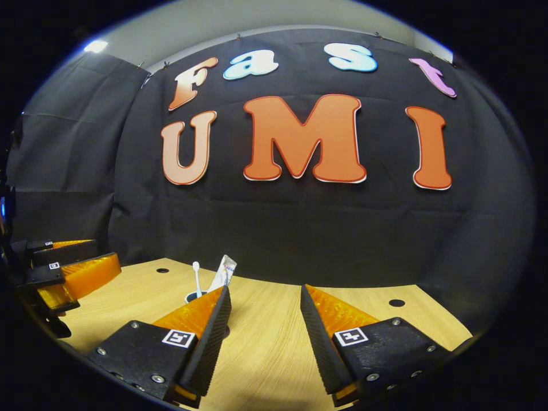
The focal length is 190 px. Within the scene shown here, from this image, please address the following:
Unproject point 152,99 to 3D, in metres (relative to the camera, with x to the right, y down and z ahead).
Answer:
(-0.586, -0.607, 0.600)

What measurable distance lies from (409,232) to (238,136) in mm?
612

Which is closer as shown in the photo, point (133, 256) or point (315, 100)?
point (315, 100)

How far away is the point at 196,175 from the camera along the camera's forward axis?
582 mm

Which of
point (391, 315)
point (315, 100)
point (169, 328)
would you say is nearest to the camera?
point (169, 328)

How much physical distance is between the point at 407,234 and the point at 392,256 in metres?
0.087

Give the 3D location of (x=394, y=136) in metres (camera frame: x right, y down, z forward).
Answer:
(0.346, -0.224, 0.401)

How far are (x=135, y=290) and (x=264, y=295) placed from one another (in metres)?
0.387

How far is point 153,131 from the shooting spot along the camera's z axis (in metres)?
0.622

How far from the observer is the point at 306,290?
0.424 ft

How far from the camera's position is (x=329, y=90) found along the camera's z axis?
17.03 inches

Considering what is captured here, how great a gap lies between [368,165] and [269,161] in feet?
0.908

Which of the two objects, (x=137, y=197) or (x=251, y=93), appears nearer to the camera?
(x=251, y=93)

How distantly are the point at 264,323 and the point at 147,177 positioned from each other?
76.7cm

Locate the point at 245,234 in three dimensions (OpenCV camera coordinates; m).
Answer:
(-0.087, 0.104, 0.557)

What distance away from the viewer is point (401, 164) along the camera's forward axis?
0.408m

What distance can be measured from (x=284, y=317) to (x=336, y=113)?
2.019 feet

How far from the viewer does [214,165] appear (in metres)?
0.562

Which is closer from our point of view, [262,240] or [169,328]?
[169,328]

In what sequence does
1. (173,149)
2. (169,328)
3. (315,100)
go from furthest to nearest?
(173,149)
(315,100)
(169,328)

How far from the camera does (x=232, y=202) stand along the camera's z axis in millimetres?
553

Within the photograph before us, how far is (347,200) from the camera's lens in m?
0.467

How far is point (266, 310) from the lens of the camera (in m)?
0.381
